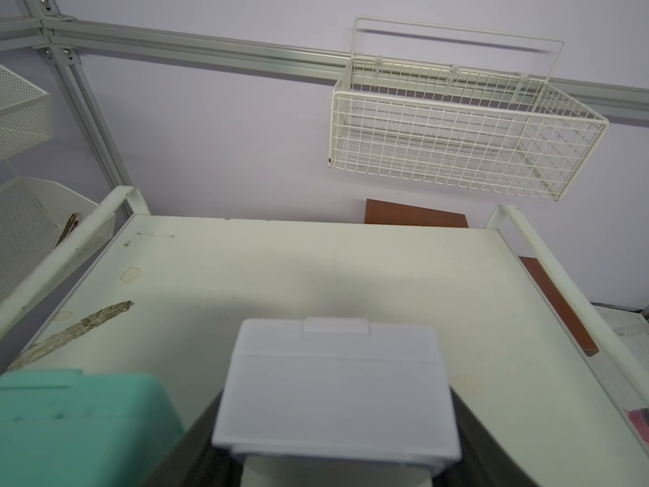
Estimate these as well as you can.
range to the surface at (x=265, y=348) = 7.4cm.
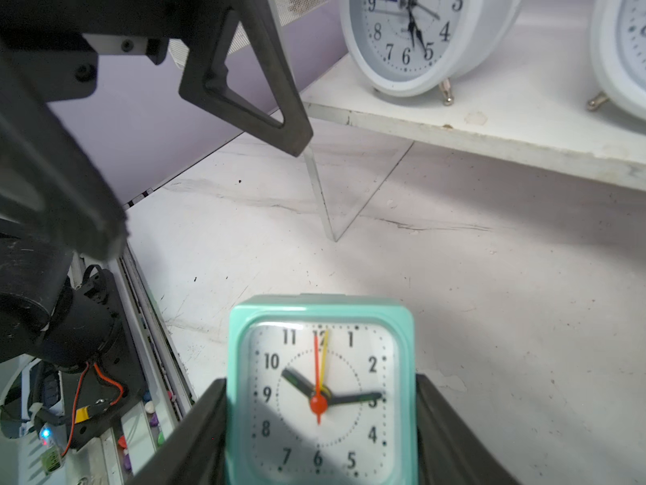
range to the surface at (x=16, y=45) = 8.3cm.
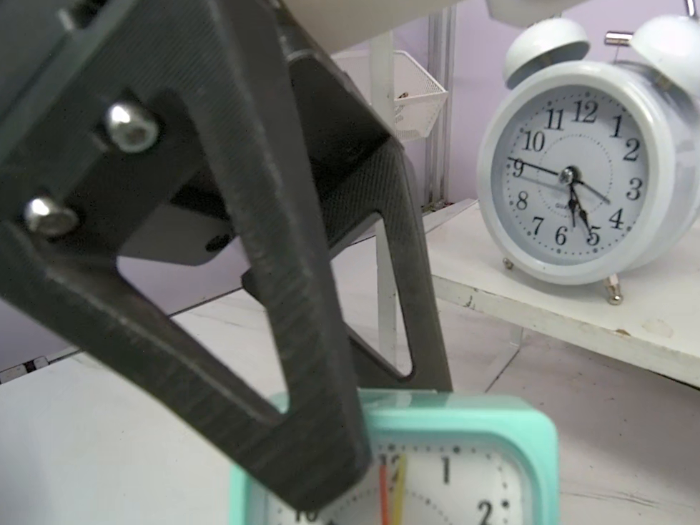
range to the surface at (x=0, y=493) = 34.8cm.
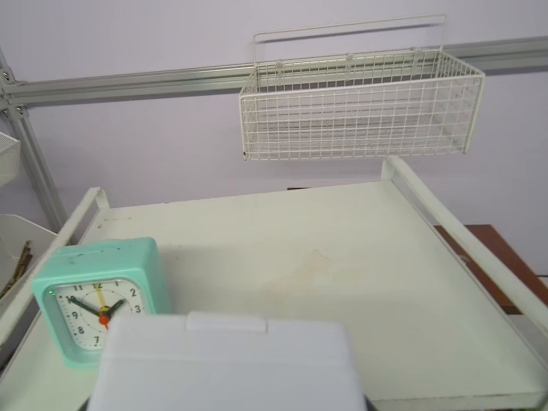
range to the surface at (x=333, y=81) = 53.8cm.
